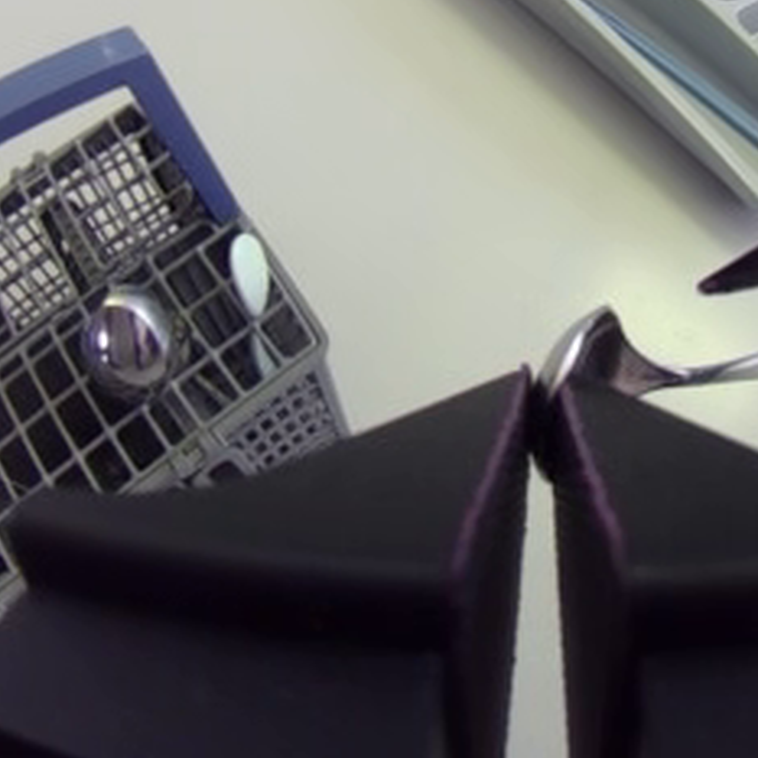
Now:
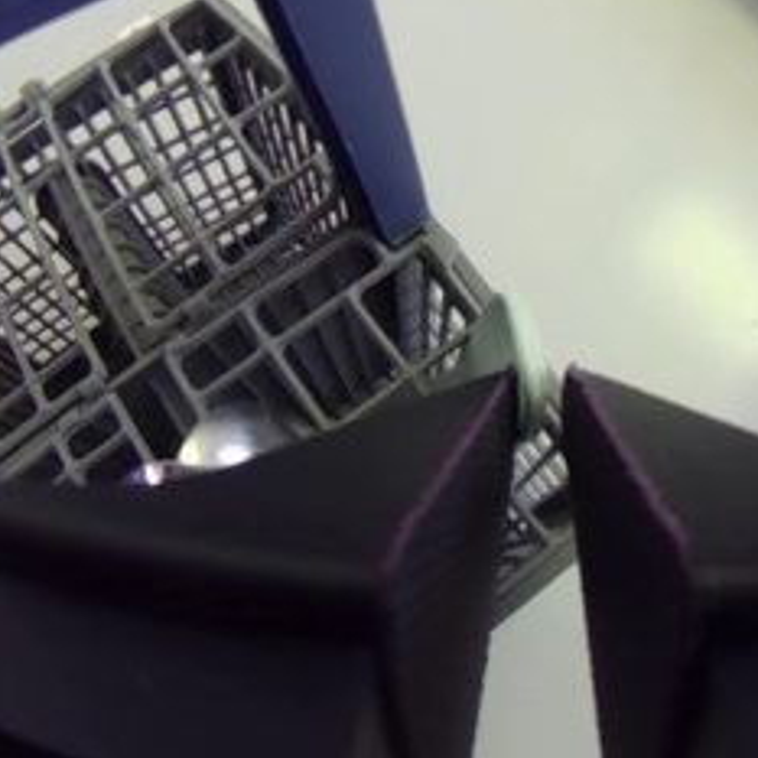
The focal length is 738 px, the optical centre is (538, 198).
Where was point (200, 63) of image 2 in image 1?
[131, 139]
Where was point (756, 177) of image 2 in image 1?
[534, 204]
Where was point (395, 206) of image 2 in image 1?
[221, 208]
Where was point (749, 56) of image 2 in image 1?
[539, 117]
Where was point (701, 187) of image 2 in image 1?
[489, 214]
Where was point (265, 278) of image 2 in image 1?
[157, 243]
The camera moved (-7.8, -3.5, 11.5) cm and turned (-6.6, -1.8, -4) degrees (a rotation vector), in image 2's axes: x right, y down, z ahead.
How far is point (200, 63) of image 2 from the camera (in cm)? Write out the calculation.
In image 1: (131, 139)
Lens distortion: too large to triangulate
Estimated depth ≈ 14.9 cm
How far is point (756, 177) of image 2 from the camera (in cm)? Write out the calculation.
In image 1: (534, 204)
Lens distortion: small
Corrected for the turn = (534, 204) rotated by (6.6, 1.8, 4) degrees = (560, 119)
Shift in x = 560 − 756 = -196 px
Pixels from centre = 560 − 538 = 22 px
Depth = (focal length × move right − pixels from centre × move ahead) ÷ shift = (738 × (-7.8) − 22 × 11.5) ÷ (-196) = (-5756.4 − 253) ÷ (-196) = -6009.4 ÷ (-196) = 30.7 cm
